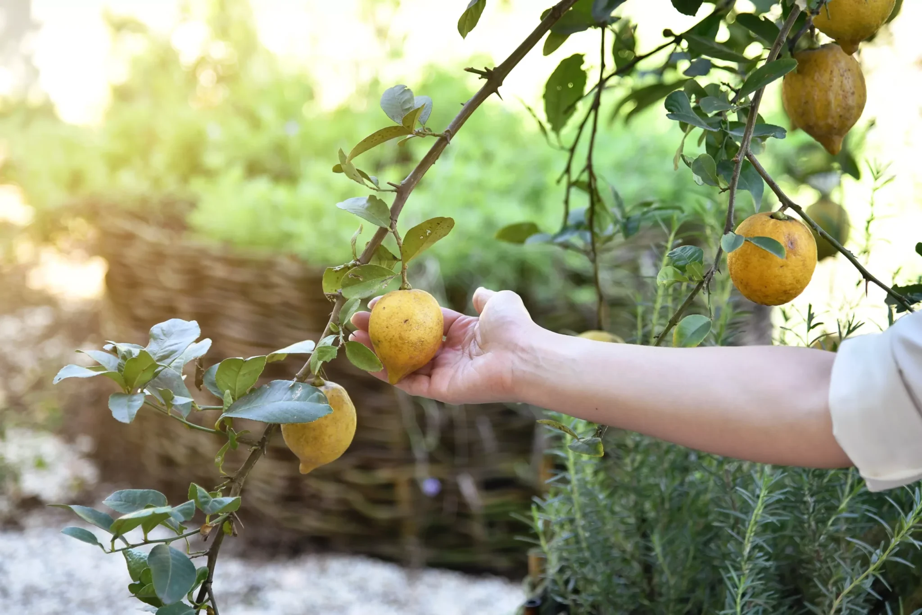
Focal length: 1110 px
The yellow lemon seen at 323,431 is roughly 2.2 inches across.
